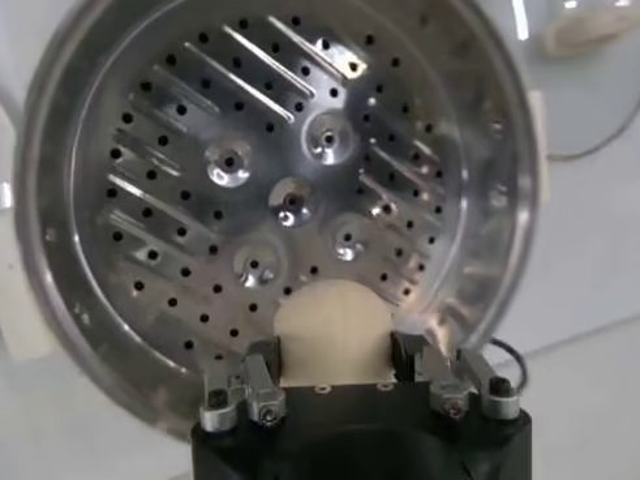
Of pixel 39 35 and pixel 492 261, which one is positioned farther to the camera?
pixel 39 35

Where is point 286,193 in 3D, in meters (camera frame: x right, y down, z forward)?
(-0.024, -0.033, 0.309)

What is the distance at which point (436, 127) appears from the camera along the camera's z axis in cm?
32.4

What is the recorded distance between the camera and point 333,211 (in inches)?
12.64

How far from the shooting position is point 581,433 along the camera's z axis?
0.435 m

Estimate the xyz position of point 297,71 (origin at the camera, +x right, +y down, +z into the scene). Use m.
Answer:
(-0.015, -0.114, 0.292)

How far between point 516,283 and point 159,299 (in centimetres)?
24.4

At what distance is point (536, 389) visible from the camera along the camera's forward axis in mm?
509

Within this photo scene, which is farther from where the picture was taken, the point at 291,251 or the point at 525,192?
the point at 291,251

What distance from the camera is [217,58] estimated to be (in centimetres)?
27.6

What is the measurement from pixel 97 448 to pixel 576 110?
26.66 inches

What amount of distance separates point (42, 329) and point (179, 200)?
0.111 metres

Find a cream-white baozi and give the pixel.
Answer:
(338, 339)

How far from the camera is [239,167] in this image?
29.5 cm

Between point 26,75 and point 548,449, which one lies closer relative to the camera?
point 26,75

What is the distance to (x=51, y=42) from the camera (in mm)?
192

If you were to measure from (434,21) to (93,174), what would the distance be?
0.236 meters

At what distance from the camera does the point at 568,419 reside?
1.493 feet
